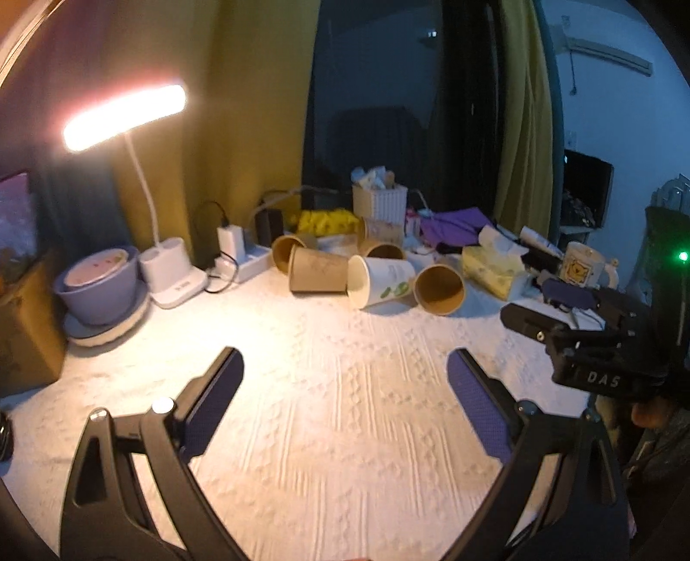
The width across the paper cup @ (374, 281) works out to 58 millimetres.
The range from the camera to the white basket is 547 millimetres.
From one end to the other, the paper cup @ (374, 281) is roughly 90 millimetres.
